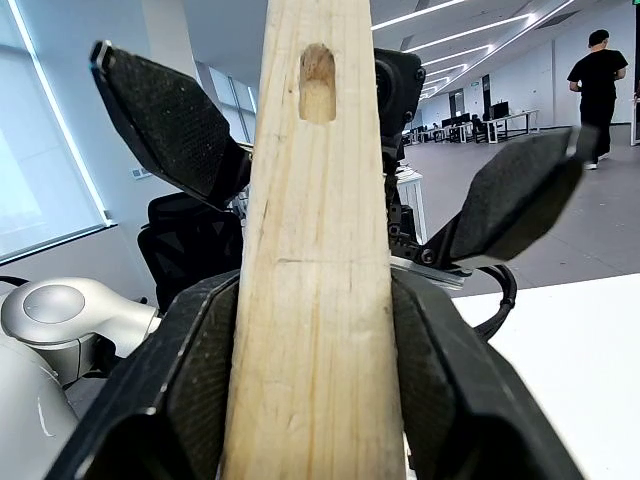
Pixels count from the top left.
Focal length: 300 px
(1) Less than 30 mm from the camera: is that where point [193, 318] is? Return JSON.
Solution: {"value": false}
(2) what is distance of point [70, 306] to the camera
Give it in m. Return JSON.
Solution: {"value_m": 0.29}
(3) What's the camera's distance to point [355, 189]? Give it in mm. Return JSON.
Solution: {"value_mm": 86}
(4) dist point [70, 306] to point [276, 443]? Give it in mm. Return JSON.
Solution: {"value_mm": 314}
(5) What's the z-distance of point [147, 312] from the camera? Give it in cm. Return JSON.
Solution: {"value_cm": 31}
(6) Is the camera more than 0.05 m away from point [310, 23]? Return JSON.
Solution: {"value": true}
